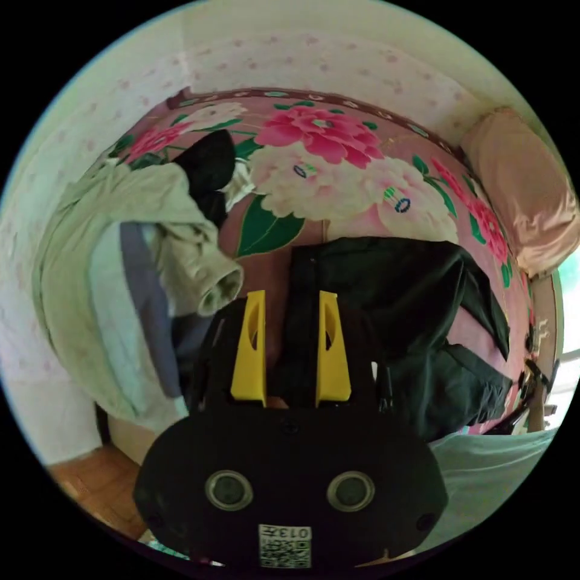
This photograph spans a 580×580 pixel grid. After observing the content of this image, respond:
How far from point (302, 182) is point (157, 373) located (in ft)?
1.93

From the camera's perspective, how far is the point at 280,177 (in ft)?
1.46

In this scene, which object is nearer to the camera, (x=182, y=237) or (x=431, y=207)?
(x=182, y=237)

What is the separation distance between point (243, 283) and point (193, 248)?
0.411 feet

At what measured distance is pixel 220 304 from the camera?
309mm

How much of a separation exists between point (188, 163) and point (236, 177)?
14.4cm

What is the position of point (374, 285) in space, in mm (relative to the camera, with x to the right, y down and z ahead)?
(187, -22, 359)

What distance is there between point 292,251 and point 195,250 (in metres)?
0.21

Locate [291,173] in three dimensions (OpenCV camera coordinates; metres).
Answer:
(-0.001, -0.382, 0.453)

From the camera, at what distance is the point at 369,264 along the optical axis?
0.37 metres

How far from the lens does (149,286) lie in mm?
251

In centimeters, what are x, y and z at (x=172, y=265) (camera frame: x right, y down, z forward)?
(-24.7, -6.1, 29.8)

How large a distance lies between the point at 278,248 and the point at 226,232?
0.14 metres

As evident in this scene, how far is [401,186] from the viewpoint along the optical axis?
47.9 cm

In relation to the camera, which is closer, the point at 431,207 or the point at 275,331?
the point at 275,331

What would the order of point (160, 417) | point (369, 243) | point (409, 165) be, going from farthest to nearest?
1. point (409, 165)
2. point (369, 243)
3. point (160, 417)

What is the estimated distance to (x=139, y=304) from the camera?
23.6cm

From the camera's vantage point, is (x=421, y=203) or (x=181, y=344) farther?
(x=421, y=203)

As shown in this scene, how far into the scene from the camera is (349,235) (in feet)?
1.33

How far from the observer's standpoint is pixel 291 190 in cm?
43.3

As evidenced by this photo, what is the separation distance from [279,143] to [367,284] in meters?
0.61

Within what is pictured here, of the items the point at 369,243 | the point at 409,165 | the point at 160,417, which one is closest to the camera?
the point at 160,417

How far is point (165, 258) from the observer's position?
11.81 inches
